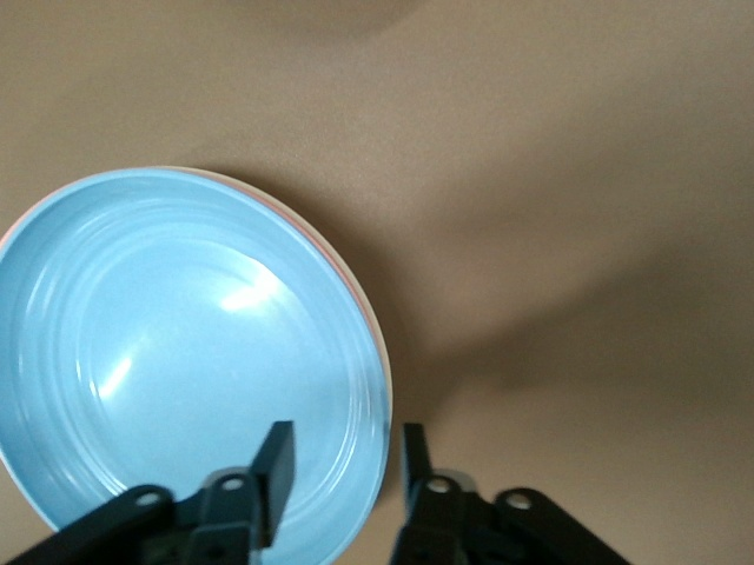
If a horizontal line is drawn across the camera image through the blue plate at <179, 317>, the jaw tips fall below it.
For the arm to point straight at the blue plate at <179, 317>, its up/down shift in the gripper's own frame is 0.037 m up.
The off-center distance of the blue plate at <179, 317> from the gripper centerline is 0.085 m to the left.
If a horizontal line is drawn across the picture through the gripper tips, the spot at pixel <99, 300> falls above it.
